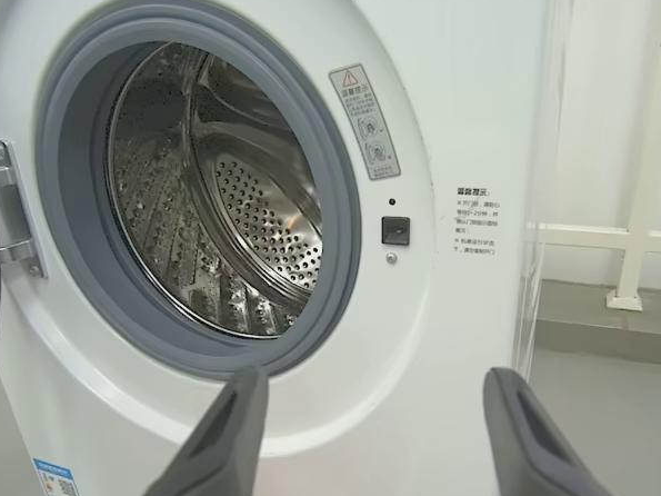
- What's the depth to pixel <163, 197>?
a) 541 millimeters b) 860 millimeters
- b
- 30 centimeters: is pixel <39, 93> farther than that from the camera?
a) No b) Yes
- b
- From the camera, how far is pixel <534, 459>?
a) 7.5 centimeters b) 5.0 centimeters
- a
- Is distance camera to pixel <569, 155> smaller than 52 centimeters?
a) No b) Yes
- a
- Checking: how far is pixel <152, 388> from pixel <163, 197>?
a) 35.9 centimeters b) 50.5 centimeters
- a
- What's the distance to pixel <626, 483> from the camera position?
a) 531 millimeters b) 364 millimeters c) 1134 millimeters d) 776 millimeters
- d
